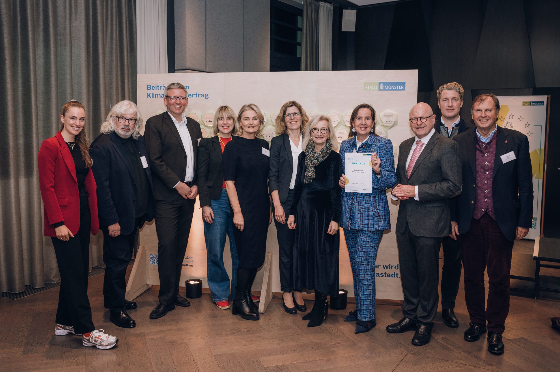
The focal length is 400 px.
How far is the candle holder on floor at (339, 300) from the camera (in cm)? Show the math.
Opposite edges: (339, 288), (339, 309)
Real size: about 18.0 cm
Apparent size = 309 - 288 = 21 px
Depth = focal length * real size / apparent size = 400 * 18.0 / 21 = 342.9 cm
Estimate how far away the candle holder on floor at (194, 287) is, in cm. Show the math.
Opposite edges: (193, 278), (193, 298)
Real size: about 18.6 cm
Apparent size = 298 - 278 = 20 px
Depth = focal length * real size / apparent size = 400 * 18.6 / 20 = 372.0 cm
